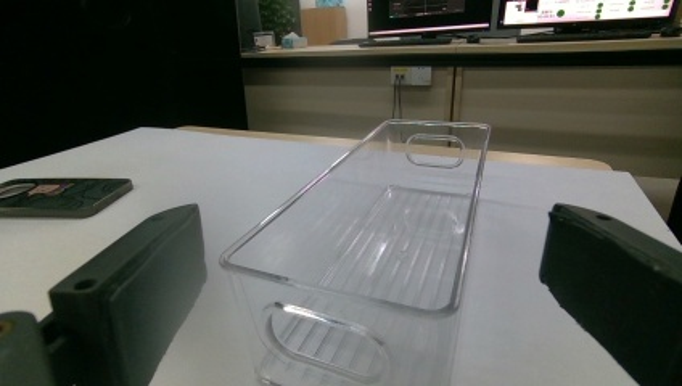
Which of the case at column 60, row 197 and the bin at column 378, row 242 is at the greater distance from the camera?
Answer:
case
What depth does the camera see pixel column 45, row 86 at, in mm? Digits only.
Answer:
1056
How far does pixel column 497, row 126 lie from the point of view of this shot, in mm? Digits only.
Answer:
1454
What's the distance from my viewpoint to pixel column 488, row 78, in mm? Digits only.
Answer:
1388
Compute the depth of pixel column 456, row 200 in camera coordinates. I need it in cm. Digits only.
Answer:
34
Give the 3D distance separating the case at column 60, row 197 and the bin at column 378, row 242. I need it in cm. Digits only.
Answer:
35
